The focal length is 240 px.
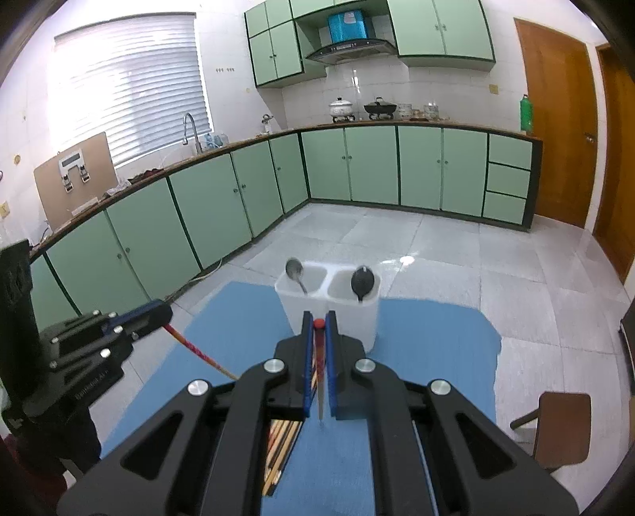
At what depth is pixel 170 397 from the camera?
1.035ft

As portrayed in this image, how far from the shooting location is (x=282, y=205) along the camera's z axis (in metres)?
2.070

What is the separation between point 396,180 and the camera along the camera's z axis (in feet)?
6.099

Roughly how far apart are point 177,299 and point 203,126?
1475mm

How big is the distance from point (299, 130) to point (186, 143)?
105.4 cm

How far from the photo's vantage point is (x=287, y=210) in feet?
7.025

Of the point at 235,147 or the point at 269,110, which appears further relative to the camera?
the point at 269,110

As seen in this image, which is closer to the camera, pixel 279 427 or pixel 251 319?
pixel 279 427

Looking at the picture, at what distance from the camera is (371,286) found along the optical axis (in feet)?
1.135

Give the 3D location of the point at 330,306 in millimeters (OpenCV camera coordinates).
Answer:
(15, 62, 319)

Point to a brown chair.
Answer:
(559, 425)

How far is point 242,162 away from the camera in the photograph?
5.178 ft

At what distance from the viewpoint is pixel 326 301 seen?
1.034 ft

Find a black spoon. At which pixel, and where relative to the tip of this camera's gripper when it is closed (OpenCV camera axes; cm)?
[362, 281], offset (6.3, -0.5, 22.6)

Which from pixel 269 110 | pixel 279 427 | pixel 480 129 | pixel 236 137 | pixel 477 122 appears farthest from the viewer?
pixel 269 110

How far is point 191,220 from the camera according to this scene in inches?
53.37

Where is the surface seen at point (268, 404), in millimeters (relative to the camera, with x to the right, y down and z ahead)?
(-15, 44, 63)

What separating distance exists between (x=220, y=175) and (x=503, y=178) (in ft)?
6.587

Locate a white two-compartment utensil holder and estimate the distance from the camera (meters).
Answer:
[354, 321], 0.324 meters

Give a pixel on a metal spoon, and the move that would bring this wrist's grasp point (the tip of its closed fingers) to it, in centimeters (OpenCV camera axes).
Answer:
[295, 272], offset (-3.8, -1.7, 24.9)

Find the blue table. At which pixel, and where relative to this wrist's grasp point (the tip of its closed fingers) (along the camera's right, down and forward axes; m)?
[428, 349], offset (0.176, 0.109, 0.217)

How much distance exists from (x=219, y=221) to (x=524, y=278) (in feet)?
6.481
